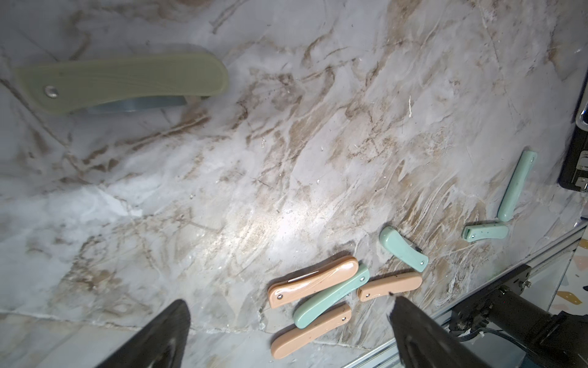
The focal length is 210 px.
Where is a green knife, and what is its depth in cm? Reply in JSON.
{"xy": [319, 303], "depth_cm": 21.6}
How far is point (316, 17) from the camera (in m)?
0.142
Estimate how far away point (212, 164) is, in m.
0.148
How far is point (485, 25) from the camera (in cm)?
19.3
